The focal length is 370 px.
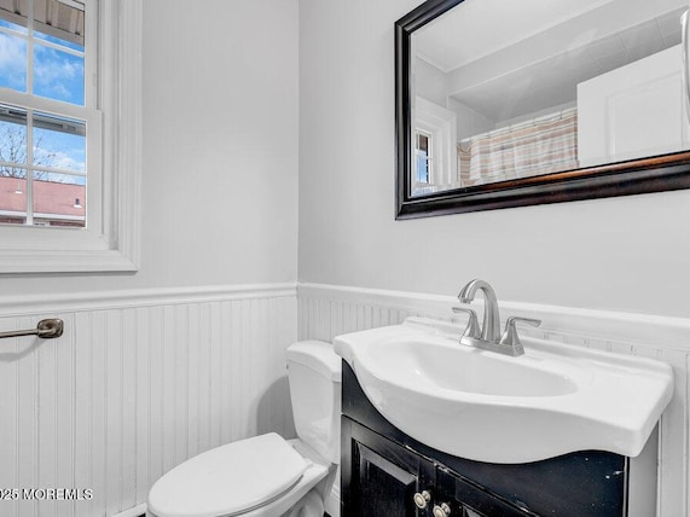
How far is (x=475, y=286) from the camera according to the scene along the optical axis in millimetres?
882

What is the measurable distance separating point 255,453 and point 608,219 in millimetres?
1281

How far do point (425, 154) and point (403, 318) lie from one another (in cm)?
57

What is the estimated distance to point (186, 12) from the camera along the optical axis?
1.56m

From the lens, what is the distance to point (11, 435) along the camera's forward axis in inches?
48.6

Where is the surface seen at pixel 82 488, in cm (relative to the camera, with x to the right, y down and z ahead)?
(-92, 81, 135)

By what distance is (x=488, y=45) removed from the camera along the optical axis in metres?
1.06

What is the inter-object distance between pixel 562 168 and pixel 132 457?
1754mm

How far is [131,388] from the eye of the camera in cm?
144

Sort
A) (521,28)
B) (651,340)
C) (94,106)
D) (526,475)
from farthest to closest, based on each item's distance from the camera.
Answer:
(94,106) → (521,28) → (651,340) → (526,475)

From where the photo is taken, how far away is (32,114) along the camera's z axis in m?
1.33

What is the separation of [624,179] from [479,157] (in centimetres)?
38

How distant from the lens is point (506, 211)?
3.35ft

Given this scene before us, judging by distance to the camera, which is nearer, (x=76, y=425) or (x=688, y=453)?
(x=688, y=453)

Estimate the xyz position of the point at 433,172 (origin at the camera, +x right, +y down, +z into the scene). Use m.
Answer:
(0.29, -0.29, 1.22)

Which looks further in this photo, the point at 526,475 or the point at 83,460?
the point at 83,460

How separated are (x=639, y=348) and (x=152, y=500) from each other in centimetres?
130

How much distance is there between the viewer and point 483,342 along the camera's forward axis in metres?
0.93

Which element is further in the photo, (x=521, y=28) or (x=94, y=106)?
(x=94, y=106)

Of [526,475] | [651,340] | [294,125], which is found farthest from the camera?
[294,125]

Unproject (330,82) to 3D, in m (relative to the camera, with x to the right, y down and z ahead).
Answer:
(-0.06, -0.79, 1.67)

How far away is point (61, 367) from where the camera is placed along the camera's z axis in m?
1.31

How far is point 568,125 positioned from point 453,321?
621 mm
